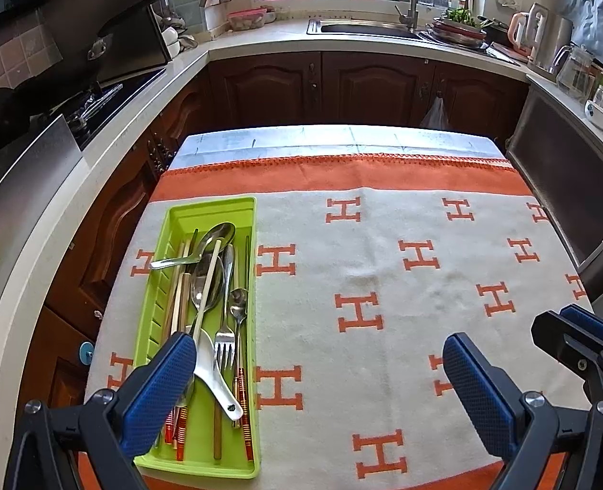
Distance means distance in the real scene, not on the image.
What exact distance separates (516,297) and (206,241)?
15.44 inches

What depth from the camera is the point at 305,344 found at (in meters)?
0.279

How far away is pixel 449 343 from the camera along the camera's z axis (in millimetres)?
99

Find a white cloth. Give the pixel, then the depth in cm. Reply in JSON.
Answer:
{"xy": [413, 300], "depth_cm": 30.1}

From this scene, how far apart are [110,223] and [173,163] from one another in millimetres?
162

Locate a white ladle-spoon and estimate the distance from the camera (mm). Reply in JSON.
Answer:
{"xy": [216, 382], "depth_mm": 236}

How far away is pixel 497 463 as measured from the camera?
0.175 metres

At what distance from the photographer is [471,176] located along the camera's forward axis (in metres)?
0.435

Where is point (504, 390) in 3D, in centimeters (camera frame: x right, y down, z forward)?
(6.1, 4.4, 6.4)

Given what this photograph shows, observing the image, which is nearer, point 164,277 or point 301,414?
point 301,414

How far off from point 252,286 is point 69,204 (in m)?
0.284

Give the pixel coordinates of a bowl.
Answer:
[599,114]

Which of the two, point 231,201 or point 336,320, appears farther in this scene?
point 231,201

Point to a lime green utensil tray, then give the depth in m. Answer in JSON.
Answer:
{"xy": [241, 210], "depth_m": 0.360}

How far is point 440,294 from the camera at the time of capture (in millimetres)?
303

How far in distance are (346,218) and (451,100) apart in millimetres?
775

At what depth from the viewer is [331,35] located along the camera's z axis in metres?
0.740

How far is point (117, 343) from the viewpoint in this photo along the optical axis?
28.1 centimetres

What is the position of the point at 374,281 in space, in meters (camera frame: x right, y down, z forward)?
(0.082, 0.041, 0.320)

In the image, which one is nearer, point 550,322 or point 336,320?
point 550,322

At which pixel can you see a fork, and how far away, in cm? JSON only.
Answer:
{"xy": [225, 339], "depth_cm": 27.5}

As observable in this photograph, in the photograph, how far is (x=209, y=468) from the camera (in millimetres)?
195
